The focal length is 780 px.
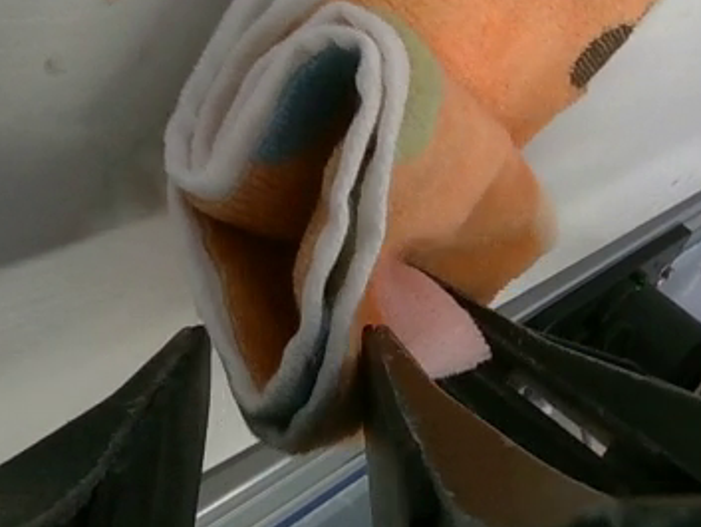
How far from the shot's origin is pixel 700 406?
161 mm

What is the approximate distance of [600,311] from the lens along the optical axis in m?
0.501

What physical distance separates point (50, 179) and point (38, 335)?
0.139ft

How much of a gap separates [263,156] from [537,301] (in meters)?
0.328

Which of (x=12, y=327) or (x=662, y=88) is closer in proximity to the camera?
(x=12, y=327)

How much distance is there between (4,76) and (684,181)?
46.7 centimetres

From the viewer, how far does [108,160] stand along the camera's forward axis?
0.482ft

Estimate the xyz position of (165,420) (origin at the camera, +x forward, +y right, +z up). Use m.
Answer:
(0.102, -0.024, -0.020)

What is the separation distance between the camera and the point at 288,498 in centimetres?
35.1

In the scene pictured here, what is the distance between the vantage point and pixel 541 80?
219 millimetres

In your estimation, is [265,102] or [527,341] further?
[527,341]

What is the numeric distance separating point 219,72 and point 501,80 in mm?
96

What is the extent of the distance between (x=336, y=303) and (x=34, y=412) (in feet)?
0.315

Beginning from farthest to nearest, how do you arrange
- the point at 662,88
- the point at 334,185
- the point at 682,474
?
the point at 662,88 → the point at 682,474 → the point at 334,185

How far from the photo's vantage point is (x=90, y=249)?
16.1 cm

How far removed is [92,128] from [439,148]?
0.229ft

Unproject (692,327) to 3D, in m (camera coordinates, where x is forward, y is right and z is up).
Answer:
(0.486, 0.211, -0.039)

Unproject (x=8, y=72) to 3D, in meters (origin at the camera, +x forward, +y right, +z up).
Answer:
(0.120, -0.055, 0.030)

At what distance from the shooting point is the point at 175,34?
0.138m

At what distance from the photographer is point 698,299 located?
0.796 meters

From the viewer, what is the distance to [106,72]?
0.133 metres

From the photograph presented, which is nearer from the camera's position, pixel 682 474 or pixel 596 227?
pixel 682 474

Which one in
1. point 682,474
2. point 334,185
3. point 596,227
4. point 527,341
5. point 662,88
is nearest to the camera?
point 334,185
